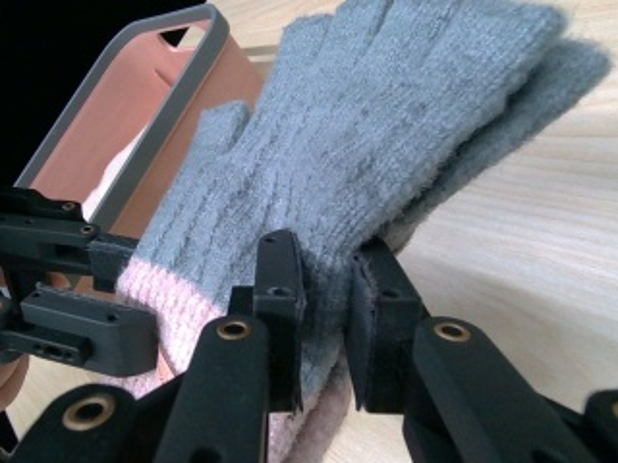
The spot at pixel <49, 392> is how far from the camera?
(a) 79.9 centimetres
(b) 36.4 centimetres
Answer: b
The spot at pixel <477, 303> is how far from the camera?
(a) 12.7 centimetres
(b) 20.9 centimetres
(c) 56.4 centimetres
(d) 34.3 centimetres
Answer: b
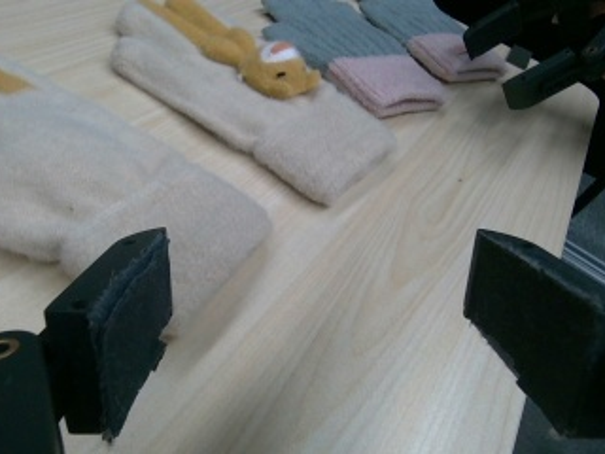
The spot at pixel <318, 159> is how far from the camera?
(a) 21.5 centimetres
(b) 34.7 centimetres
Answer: a
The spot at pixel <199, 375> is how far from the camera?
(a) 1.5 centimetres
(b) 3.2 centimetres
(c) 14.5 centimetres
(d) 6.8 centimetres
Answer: c
